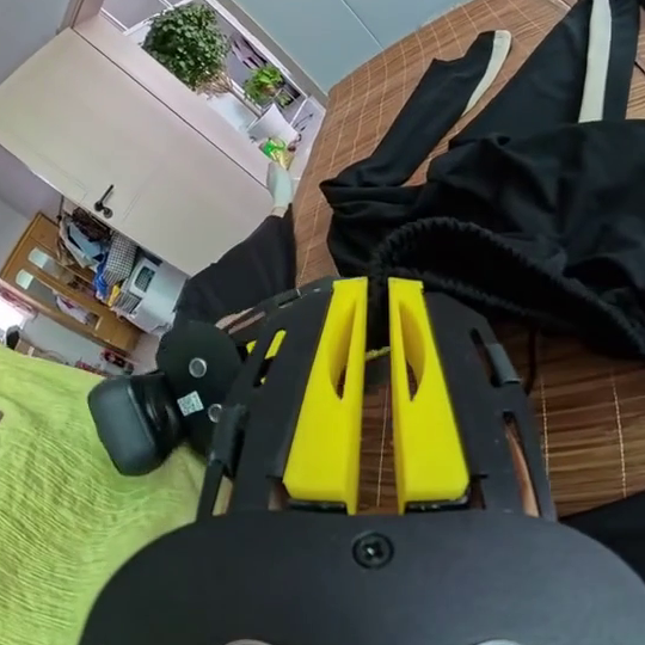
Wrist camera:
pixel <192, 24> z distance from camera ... 74.9 in
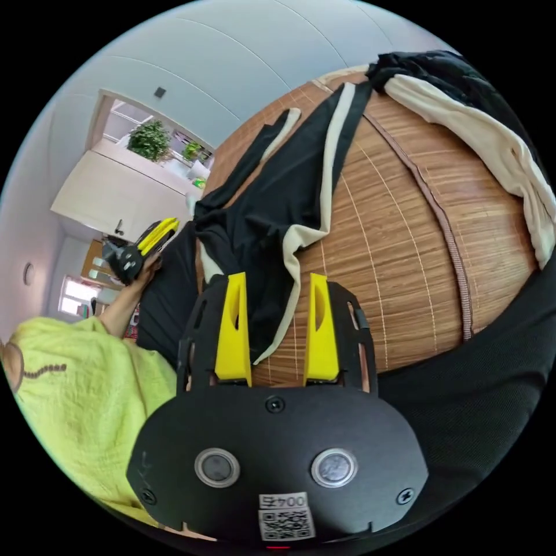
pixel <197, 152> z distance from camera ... 87.3 in
